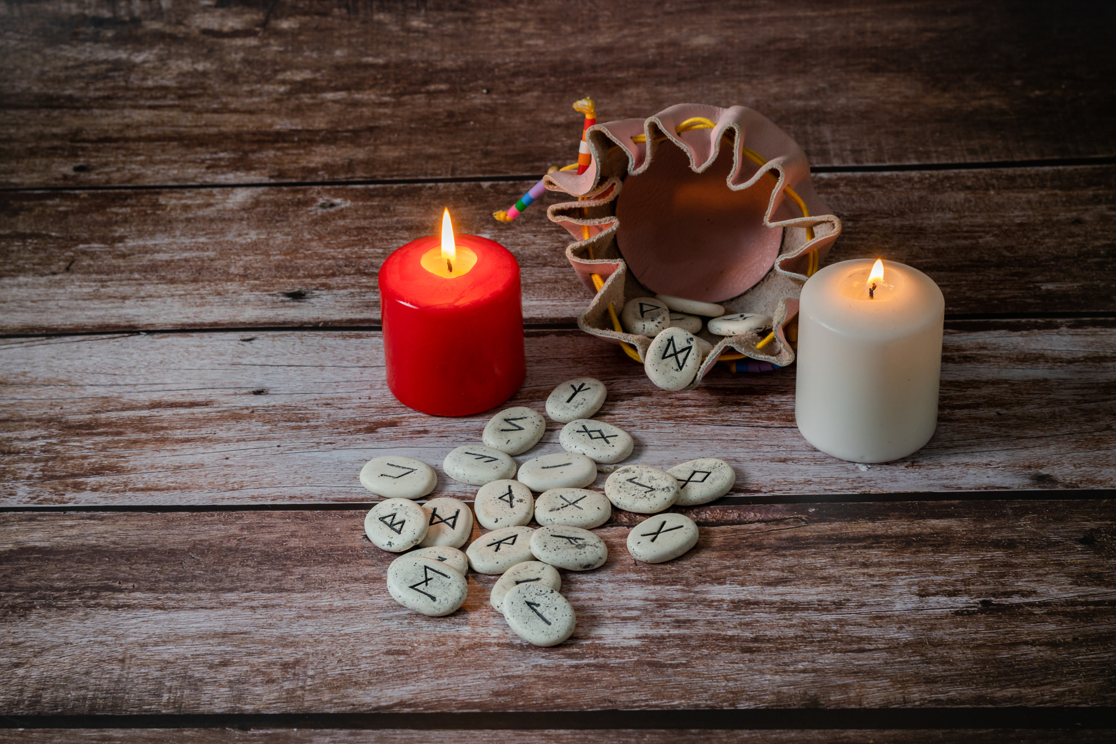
Which of these is bigger in the real scene: the white candle at (x=868, y=362) or the white rune stone at (x=557, y=472)? Answer in a sentence. The larger object between the white candle at (x=868, y=362) and the white rune stone at (x=557, y=472) turns out to be the white candle.
Give me the depth of the white candle at (x=868, y=362). Give it in centimetres. Roughly is fine. Answer in a sentence. From the lens, the white candle at (x=868, y=362) is about 59 cm away.
is the open drawstring bag thinner than 20 cm across yes
is the white candle at (x=868, y=362) over 9.6 cm wide no
